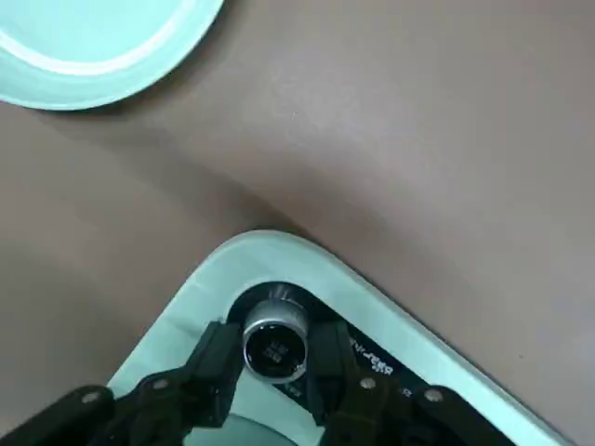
Input: Depth estimate for the spot at (289, 334), please.
[A] 0.339 m
[B] 0.155 m
Output: B
Input: In this picture, how far from the camera is the silver-rimmed knob at (276, 346)?
[A] 0.053 m
[B] 0.156 m
[C] 0.031 m
[D] 0.091 m
Output: B
Input: Please report the distance between the lens and the spot at (287, 167).
[A] 0.354 m
[B] 0.215 m
Output: B
Input: Please compute the straight-line distance between the silver-rimmed knob at (276, 346) and the spot at (164, 99).
[A] 0.233 m
[B] 0.154 m
Output: B
Input: What's the depth to the spot at (100, 237)?
[A] 0.228 m
[B] 0.137 m
Output: A
